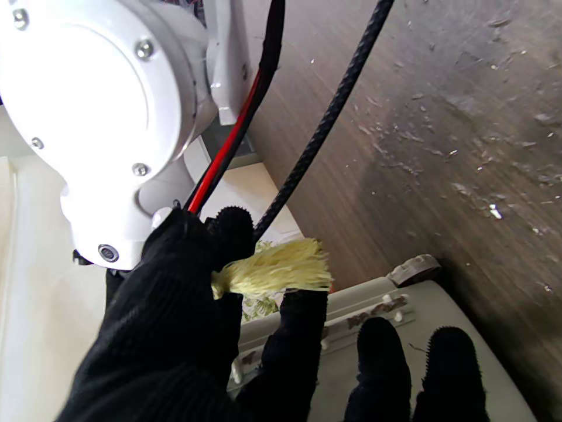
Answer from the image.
Operator: Report the depth difference of the point at (320, 94) with respect to the point at (30, 89). Report lengths in centimetres. Answer in JSON.
Robot: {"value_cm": 35.0}
Operator: Tell me if the point at (279, 86) is farther away than the point at (346, 104). Answer in JSON.
Robot: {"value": true}
Operator: Quick one: depth of the point at (232, 58)? Report lengths in centimetres. Answer in JSON.
Robot: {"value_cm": 14.0}
Operator: I need to know which of the point at (137, 185) and the point at (462, 252) is farther from the camera. Answer in JSON.
Robot: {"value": "point at (462, 252)"}
